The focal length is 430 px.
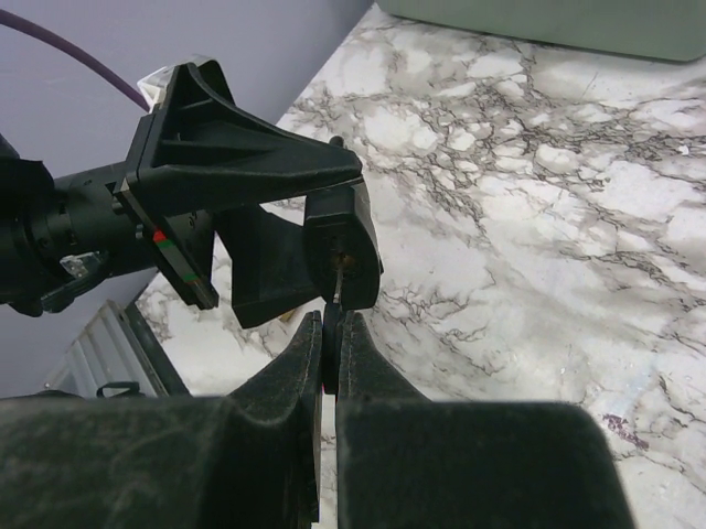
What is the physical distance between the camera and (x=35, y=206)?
0.201 meters

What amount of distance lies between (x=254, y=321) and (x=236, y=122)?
98 millimetres

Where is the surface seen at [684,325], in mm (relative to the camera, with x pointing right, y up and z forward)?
(194, -34, 253)

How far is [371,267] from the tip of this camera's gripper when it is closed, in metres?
0.037

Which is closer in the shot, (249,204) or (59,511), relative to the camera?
(59,511)

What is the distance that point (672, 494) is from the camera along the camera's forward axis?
0.730ft

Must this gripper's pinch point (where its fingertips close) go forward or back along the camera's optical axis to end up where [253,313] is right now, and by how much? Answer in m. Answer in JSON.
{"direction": "forward", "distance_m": 0.072}

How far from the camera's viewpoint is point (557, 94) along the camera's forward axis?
1.237ft

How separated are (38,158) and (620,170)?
1.924 feet

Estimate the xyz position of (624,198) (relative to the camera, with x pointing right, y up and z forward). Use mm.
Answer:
(191, 49, 305)

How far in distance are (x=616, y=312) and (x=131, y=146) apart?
0.289m

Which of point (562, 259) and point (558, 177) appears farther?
point (558, 177)

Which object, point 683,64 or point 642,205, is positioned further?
point 683,64

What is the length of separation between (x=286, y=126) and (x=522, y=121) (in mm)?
322

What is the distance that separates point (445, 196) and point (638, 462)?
243 millimetres

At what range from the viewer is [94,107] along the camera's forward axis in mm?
503

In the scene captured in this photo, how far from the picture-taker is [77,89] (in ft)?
1.596

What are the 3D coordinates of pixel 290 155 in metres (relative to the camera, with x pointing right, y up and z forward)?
(-0.027, 0.046, 0.177)

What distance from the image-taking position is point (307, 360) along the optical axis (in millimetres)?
100

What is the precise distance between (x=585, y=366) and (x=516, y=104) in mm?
247

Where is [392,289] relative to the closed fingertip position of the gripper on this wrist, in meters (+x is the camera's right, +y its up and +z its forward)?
(0.036, 0.001, 0.224)

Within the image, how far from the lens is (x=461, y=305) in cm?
33.2

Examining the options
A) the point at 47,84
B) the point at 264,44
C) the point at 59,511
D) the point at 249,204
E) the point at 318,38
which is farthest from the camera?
the point at 318,38

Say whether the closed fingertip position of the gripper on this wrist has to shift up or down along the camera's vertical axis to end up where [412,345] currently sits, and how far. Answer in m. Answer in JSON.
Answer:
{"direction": "down", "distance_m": 0.041}

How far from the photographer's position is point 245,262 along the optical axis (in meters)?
0.232

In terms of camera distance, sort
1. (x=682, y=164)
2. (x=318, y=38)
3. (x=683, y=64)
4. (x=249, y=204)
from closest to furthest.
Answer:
(x=249, y=204), (x=682, y=164), (x=683, y=64), (x=318, y=38)

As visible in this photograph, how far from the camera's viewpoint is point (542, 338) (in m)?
0.291
